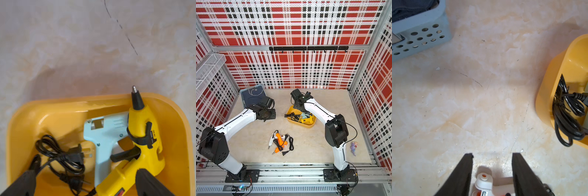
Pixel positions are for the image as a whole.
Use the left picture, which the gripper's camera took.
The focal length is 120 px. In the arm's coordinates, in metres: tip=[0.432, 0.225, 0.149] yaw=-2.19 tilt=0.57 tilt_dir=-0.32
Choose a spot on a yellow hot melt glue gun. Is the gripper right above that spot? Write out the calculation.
Yellow hot melt glue gun: at (122, 182)
Spot straight below the gripper: (96, 148)
Gap right in the image ≈ 0.037 m
Gap up in the image ≈ -0.034 m
Image right, in the arm's axes = (cos(yaw), sin(yaw)) = (cos(-2.19), sin(-2.19)) = (-0.580, -0.814)
Image up, in the arm's axes = (-sin(yaw), cos(yaw)) = (0.814, -0.580)
Move = gap right × image right + gap up × image up = 0.037 × (-0.580, -0.814) + (-0.034) × (0.814, -0.580) = (-0.049, -0.010) m
Target = tip + move = (0.432, 0.225) + (-0.049, -0.010) = (0.383, 0.215) m
Distance to move = √((-0.049)² + (-0.010)²) = 0.050 m
Lined up (within 0.02 m)? 0.050 ≥ 0.02, so no
